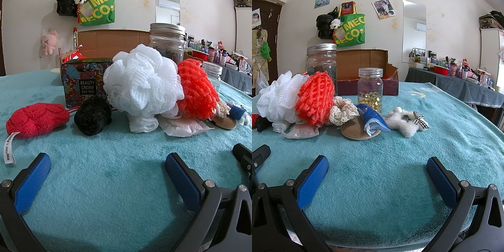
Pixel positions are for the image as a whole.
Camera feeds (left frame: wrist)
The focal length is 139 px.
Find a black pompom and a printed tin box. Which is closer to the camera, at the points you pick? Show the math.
Black pompom: pixel (93, 117), depth ≈ 13.7 cm
Printed tin box: pixel (85, 81), depth ≈ 17.9 cm
Compare the depths: 13.7 < 17.9
Closer: black pompom
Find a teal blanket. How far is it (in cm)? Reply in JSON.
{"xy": [107, 173], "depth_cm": 10.2}
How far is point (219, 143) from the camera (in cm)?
12.2
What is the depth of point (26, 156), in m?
0.112
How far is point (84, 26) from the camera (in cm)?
116.7
